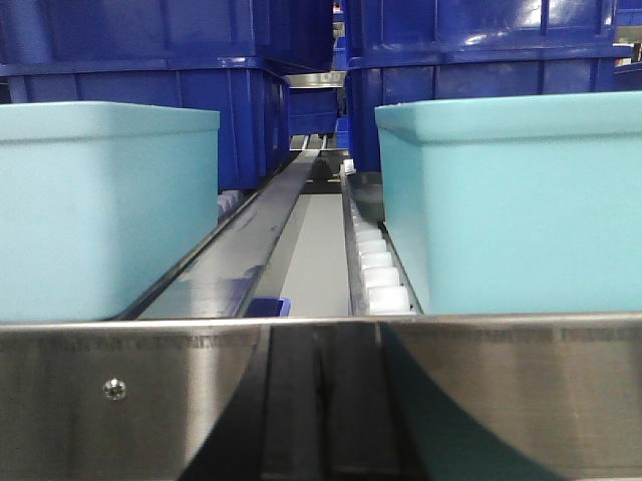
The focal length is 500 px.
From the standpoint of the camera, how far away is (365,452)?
76 millimetres

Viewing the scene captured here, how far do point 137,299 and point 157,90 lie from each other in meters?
0.40

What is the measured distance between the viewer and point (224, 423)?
0.08m

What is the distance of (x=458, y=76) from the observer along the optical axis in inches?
25.20

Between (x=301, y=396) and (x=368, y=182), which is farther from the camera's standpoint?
(x=368, y=182)

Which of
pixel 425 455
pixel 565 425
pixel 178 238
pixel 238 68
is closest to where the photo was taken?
pixel 425 455

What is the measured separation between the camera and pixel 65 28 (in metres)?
0.61

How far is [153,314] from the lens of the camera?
0.841ft

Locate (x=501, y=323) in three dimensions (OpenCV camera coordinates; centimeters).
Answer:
(8.4, 4.6, 23.1)

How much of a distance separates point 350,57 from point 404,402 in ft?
2.18

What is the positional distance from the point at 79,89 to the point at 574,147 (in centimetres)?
57.9

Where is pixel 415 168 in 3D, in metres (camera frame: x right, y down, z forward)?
(0.052, -0.030, 0.270)

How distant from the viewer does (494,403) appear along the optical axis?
226mm

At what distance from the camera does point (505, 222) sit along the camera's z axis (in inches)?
9.37

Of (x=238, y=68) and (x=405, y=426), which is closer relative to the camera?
(x=405, y=426)

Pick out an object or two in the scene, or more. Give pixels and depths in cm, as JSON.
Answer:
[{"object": "shelf", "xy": [151, 59], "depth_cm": 60.2}]

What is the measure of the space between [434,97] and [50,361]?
0.55m

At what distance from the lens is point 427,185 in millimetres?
248
